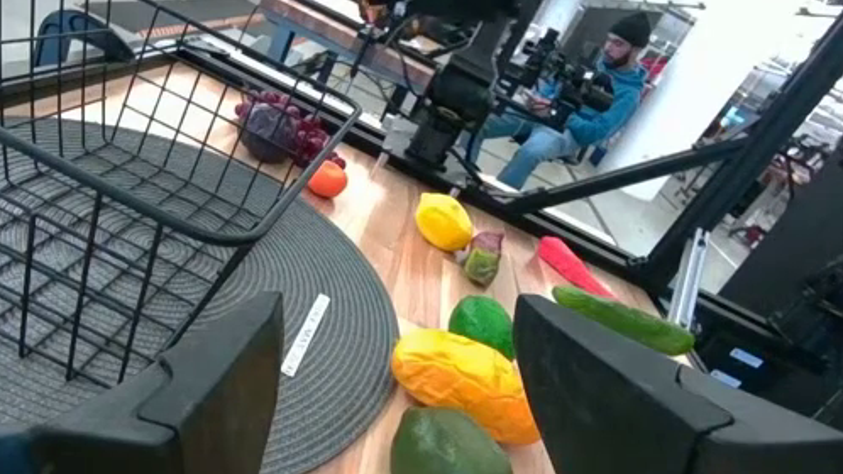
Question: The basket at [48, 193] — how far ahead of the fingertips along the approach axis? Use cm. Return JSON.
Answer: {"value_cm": 26.1}

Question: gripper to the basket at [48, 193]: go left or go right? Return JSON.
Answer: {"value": "left"}

